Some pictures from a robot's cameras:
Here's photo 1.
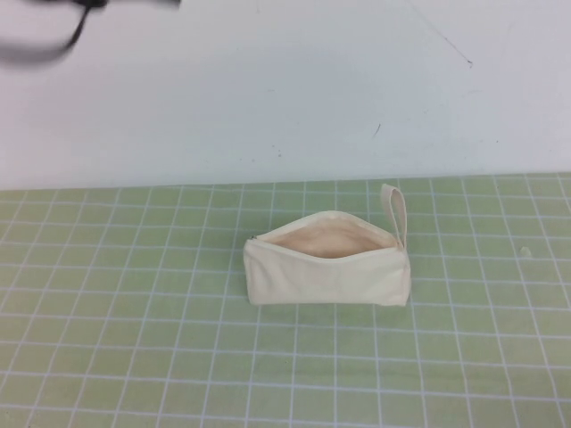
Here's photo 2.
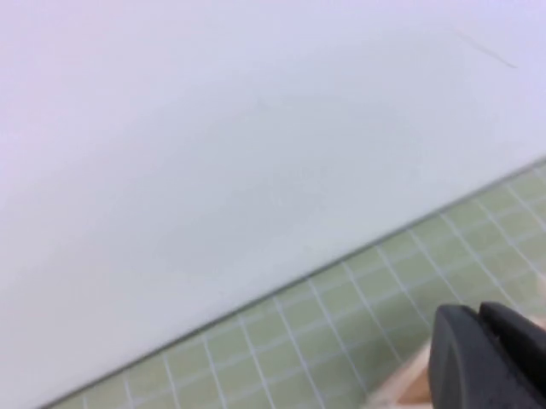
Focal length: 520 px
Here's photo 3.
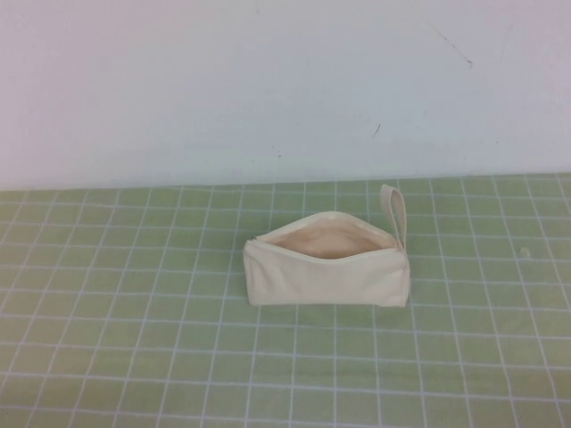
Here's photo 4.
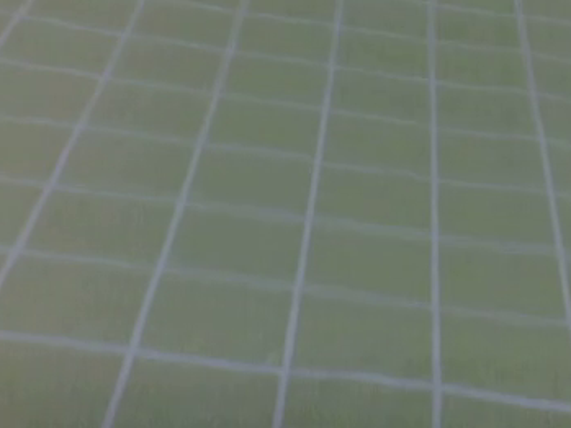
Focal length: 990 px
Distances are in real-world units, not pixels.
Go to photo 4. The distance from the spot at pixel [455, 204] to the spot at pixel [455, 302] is 2.2 inches.
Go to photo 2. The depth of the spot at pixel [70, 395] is 23.2 inches.
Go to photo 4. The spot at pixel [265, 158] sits 15.5 inches from the camera.
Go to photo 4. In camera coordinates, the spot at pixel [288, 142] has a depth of 16.0 inches.
